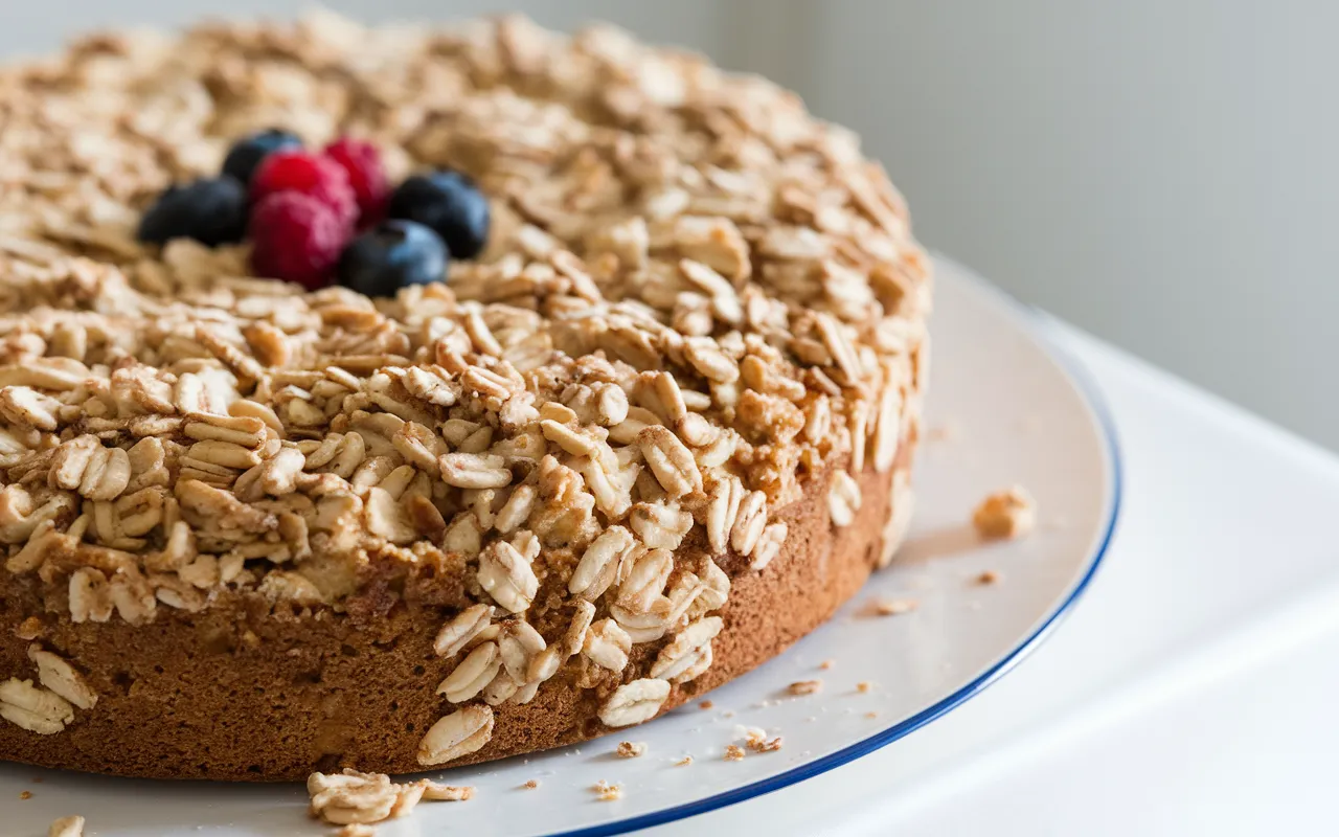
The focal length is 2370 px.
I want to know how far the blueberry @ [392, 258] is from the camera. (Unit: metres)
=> Around 0.337m.
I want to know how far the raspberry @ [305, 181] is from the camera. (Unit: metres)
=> Around 0.353m.
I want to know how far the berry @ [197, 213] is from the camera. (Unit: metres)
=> Around 0.355m.
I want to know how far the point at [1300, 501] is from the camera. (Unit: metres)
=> Around 0.371m.
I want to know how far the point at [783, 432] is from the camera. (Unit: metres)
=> Around 0.310m.
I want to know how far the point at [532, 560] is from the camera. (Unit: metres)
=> Around 0.290m.
